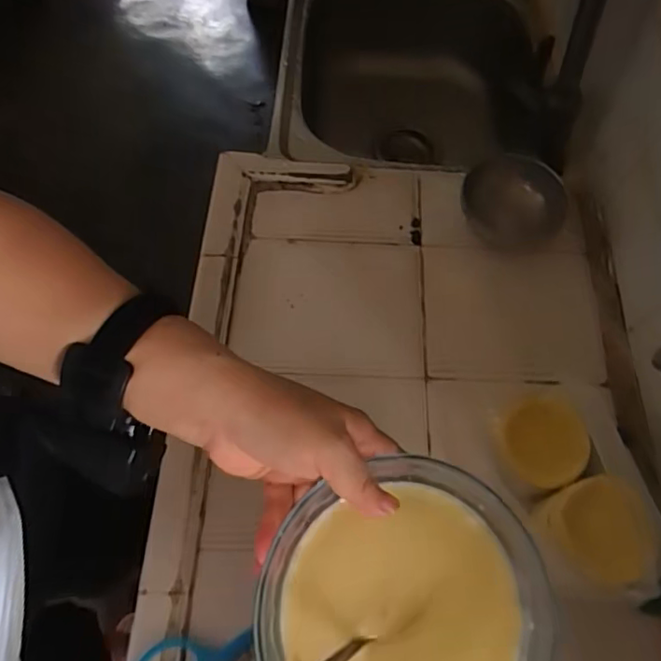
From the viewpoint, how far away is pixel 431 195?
0.598 metres

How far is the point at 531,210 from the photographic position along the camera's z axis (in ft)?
1.842

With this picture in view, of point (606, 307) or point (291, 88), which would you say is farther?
point (291, 88)

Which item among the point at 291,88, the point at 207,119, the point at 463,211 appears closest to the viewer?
the point at 463,211

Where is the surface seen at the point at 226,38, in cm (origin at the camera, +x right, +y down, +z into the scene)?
(-33.5, -95.3, 177.6)

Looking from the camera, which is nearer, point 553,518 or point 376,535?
point 376,535

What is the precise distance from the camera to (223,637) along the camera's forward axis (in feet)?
1.411

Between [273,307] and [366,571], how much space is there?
11.79 inches

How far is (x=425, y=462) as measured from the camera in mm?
309

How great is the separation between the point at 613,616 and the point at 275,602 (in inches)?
12.46

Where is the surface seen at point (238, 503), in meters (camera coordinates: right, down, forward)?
(-0.075, 0.143, 0.477)

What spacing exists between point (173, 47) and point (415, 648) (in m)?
1.955

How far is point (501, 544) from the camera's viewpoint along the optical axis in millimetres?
309

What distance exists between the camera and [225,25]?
5.910 ft

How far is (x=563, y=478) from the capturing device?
43.1 centimetres

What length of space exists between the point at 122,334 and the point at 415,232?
36.8cm

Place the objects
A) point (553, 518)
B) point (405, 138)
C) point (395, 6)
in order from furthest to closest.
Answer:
1. point (405, 138)
2. point (395, 6)
3. point (553, 518)

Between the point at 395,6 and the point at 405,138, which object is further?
the point at 405,138

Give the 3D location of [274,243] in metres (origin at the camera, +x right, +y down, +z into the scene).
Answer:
(-0.057, -0.093, 0.579)

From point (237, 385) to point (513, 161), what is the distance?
423mm

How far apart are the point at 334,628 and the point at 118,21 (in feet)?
7.129

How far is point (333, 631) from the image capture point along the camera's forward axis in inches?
11.61

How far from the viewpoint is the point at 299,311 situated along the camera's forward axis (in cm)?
55.4
